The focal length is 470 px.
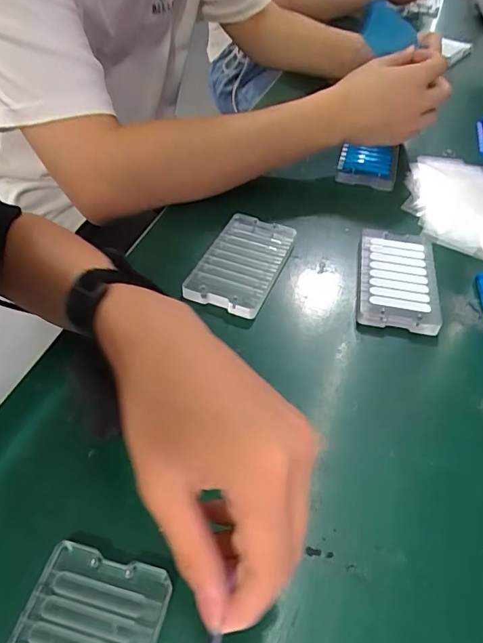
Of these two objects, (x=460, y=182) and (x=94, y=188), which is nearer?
(x=94, y=188)

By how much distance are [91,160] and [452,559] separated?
446mm

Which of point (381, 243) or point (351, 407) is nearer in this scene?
point (351, 407)

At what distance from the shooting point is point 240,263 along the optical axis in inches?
16.73

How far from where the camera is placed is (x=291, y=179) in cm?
53.6

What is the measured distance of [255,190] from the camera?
0.52 m

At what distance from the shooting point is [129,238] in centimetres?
49.5

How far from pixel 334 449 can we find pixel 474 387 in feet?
0.40

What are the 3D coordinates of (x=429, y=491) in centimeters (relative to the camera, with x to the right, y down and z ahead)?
(12.1, 11.0, 30.2)

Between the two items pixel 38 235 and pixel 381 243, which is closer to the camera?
pixel 38 235

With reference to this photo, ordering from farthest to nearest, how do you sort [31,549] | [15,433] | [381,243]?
[381,243]
[15,433]
[31,549]

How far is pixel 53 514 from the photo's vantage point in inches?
11.18

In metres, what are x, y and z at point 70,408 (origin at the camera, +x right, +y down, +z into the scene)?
(-0.120, 0.061, 0.328)

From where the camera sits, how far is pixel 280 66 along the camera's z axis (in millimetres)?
728

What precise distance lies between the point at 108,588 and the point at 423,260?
0.37 metres

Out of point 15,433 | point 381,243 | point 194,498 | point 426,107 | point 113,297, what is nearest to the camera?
point 194,498

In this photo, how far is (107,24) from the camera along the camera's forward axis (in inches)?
22.67

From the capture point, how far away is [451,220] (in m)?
0.51

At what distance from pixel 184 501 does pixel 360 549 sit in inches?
5.21

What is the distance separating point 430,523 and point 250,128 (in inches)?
14.88

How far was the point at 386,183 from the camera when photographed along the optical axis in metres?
0.53

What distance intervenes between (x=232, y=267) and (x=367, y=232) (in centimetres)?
14.8

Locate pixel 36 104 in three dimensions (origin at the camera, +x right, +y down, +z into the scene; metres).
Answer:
(-0.192, -0.204, 0.443)
